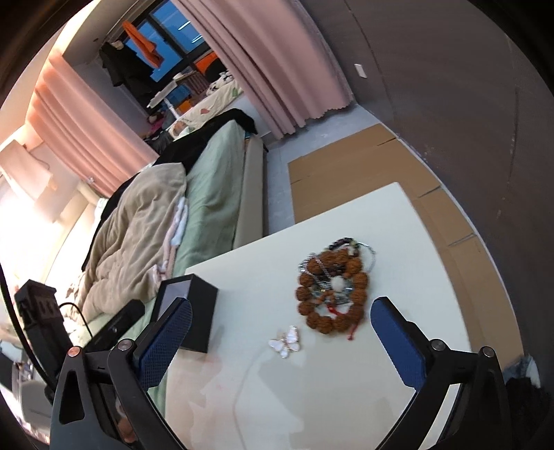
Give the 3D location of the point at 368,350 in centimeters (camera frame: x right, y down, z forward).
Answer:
(9.0, 11.3, 18.1)

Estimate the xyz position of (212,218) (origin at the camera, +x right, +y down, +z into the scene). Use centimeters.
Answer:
(-20.8, -6.1, 63.4)

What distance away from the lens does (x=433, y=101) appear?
45.1 centimetres

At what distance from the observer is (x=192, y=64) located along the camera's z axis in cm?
170.8

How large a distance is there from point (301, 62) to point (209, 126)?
785mm

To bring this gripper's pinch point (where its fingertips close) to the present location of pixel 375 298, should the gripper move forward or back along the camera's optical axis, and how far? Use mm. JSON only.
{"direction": "forward", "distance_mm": 79}

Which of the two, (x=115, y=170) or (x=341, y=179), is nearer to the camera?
(x=341, y=179)

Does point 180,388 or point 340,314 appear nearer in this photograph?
point 340,314

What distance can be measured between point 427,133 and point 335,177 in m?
0.53

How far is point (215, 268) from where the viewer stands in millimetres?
386

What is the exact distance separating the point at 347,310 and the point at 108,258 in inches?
37.08

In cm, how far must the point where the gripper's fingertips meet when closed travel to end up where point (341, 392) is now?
14.0

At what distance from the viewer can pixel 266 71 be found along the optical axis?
1118mm

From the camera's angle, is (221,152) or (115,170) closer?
(221,152)

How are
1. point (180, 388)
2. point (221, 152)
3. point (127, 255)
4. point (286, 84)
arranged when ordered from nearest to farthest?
point (180, 388), point (127, 255), point (221, 152), point (286, 84)

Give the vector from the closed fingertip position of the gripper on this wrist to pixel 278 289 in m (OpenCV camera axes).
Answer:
(-0.003, 0.034, 0.158)

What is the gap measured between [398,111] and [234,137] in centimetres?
85.1

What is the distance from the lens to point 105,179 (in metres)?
1.66

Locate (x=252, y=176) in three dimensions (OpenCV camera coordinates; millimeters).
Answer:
(-140, -316, 1055)

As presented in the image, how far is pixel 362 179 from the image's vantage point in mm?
929

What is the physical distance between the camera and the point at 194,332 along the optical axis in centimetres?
27.6

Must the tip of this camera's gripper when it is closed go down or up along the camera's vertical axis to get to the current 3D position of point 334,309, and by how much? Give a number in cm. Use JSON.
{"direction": "down", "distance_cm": 4.4}

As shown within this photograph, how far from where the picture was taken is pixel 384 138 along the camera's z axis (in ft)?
3.30

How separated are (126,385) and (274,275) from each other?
0.27 meters

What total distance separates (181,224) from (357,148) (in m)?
0.99

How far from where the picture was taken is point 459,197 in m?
0.57

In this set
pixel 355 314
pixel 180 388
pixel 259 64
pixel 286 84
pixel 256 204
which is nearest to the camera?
pixel 355 314
